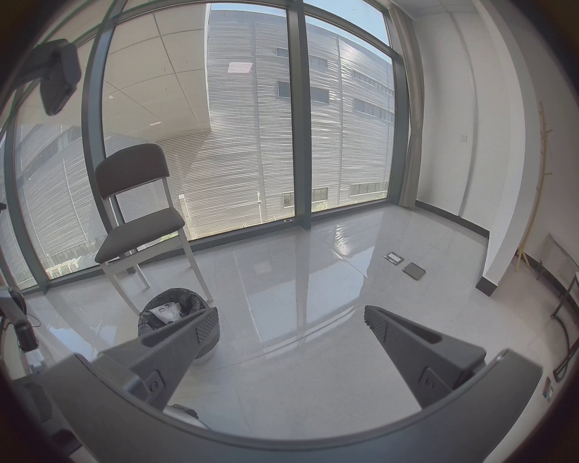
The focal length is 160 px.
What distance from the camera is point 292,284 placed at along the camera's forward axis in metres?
0.822

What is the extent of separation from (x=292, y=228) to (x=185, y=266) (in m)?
0.910

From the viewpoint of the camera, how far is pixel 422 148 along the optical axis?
4.981ft

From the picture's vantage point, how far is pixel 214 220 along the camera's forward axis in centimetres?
116.2

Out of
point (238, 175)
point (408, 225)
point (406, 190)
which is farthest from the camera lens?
point (406, 190)

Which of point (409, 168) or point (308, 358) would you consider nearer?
point (308, 358)

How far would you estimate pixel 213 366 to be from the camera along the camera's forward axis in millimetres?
438

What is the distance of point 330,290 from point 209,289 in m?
0.663

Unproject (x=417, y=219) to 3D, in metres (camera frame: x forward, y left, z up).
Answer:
(1.493, -1.505, 0.143)

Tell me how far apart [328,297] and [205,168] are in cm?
113.0

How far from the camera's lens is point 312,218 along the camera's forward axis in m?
1.444

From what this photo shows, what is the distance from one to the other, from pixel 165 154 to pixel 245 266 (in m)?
0.930

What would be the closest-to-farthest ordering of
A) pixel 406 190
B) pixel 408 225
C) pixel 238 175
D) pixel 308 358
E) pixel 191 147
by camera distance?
1. pixel 308 358
2. pixel 191 147
3. pixel 238 175
4. pixel 408 225
5. pixel 406 190

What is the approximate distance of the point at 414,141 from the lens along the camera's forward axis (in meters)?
1.441

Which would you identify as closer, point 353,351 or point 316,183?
point 353,351

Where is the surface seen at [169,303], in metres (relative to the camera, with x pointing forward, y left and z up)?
(0.462, 0.446, -0.267)

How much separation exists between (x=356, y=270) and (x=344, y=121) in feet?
4.409

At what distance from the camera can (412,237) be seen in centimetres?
117.5

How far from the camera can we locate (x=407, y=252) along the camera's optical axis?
38.95 inches

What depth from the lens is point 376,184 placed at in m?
1.803

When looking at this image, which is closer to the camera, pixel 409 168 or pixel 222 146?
pixel 222 146

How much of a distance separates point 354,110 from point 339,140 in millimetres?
398

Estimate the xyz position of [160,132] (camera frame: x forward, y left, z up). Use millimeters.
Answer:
(738, 841, 653)
